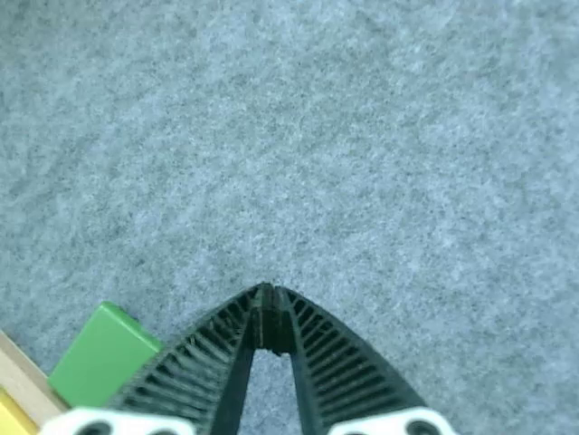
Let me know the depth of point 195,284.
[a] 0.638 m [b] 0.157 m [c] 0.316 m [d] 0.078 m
b

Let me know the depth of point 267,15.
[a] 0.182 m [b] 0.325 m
a

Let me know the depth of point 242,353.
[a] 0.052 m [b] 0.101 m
b

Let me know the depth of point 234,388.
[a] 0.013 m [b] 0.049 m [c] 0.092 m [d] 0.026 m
c

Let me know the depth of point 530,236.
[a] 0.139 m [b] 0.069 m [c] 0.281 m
a

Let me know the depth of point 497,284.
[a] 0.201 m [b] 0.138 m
b

